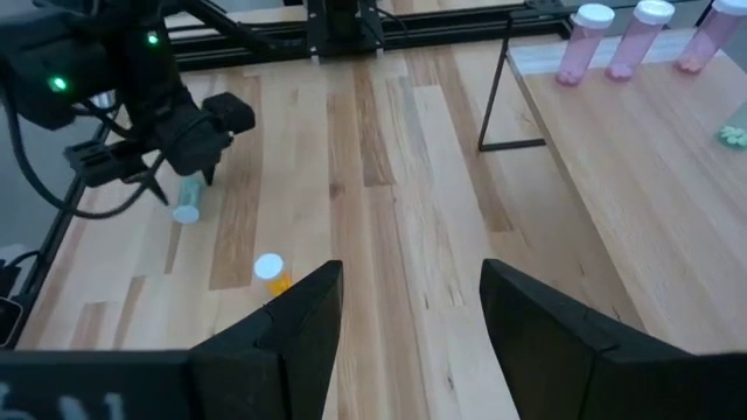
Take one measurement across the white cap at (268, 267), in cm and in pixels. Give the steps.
True size ~ 2.7 cm
Opposite edges: (253, 267), (283, 267)
Size in the image = 283 - 253 = 30 px
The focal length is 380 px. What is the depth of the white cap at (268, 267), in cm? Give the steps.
Distance from the camera = focal length * true size / size in the image = 380 * 2.7 / 30 = 34.2 cm
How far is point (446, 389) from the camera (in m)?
0.336
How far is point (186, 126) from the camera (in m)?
0.358
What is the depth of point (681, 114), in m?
0.314
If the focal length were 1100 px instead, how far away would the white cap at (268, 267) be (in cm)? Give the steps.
Distance from the camera = focal length * true size / size in the image = 1100 * 2.7 / 30 = 99.0 cm
